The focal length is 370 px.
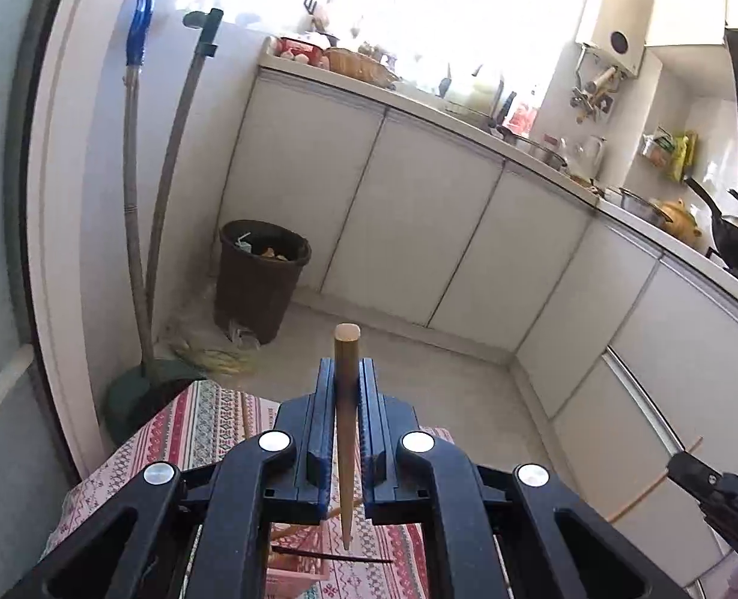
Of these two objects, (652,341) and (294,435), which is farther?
(652,341)

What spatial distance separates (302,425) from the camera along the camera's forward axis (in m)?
0.09

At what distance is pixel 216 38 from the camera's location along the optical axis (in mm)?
571

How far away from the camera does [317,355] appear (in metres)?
1.12

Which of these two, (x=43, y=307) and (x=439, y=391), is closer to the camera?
(x=43, y=307)

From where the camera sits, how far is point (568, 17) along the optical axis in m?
1.23

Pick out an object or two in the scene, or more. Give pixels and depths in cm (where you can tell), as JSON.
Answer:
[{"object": "dark bin", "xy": [262, 278], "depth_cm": 91.9}, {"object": "wooden chopstick", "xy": [346, 428], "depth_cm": 11.5}, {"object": "black chopstick", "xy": [331, 556]}, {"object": "pink holder", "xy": [296, 569]}]

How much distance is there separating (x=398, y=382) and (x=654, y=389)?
777 millimetres

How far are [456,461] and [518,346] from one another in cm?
145.8

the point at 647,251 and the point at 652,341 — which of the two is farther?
the point at 647,251

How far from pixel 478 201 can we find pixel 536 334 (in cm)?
56.8

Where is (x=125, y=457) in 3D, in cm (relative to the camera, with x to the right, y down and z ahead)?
(-30.7, 20.8, 36.7)

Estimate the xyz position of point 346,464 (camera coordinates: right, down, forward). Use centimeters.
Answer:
(-0.7, 5.7, 11.9)

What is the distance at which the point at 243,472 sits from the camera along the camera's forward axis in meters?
0.07

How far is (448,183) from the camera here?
108.9 centimetres

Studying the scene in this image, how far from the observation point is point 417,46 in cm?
138.6

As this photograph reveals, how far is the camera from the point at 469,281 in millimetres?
1257

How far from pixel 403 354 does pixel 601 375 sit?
2.234ft
